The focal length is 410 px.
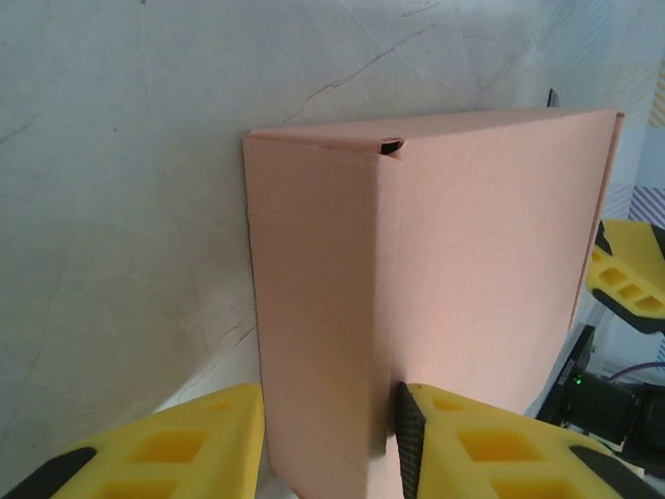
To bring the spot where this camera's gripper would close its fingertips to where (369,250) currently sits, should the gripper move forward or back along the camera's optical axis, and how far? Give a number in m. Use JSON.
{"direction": "back", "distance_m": 0.021}

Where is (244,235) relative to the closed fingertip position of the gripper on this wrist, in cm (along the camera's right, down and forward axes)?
(-2.1, -3.9, 0.7)

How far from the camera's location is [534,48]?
0.654 ft

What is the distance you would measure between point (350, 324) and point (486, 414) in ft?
0.096

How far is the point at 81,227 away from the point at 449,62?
13.2cm

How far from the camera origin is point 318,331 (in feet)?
0.287

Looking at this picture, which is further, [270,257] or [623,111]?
[623,111]

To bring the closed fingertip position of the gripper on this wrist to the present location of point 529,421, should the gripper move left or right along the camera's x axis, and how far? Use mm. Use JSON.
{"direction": "right", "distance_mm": 34}

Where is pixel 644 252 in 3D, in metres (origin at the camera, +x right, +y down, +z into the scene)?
(0.169, 0.001, 0.214)

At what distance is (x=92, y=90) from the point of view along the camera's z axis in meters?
0.069

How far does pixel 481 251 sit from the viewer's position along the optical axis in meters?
0.103

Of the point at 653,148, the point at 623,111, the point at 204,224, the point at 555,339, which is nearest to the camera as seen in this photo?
the point at 204,224

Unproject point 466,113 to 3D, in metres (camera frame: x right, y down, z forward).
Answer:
(0.049, -0.048, 0.142)

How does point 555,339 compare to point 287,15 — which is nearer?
point 287,15

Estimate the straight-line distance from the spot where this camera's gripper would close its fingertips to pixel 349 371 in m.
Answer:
0.014

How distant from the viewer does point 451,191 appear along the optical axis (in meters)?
0.085

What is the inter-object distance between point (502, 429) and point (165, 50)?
91 mm

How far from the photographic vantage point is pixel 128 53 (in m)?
0.071

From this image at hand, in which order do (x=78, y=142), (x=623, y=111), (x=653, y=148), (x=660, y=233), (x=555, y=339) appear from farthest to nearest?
(x=653, y=148), (x=623, y=111), (x=660, y=233), (x=555, y=339), (x=78, y=142)

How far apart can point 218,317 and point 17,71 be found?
0.062 m

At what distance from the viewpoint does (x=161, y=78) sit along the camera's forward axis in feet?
0.251

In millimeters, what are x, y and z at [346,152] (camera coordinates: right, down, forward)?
(3, -17, 69)

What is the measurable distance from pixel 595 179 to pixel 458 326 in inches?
4.06

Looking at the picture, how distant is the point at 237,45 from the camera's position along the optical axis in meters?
0.086

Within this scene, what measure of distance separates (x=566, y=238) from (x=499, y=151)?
8.4 centimetres

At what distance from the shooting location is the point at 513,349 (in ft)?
0.490
